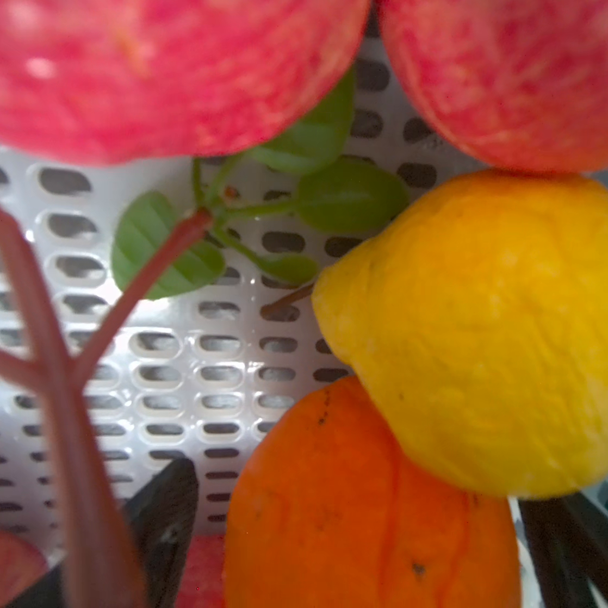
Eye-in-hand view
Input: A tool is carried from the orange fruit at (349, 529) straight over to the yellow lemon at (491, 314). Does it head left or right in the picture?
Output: right
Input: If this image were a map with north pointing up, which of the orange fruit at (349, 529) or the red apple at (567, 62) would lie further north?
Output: the red apple
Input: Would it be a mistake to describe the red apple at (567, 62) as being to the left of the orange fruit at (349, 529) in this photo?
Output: yes
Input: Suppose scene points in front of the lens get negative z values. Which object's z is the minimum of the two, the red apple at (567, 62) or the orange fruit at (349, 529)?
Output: the orange fruit
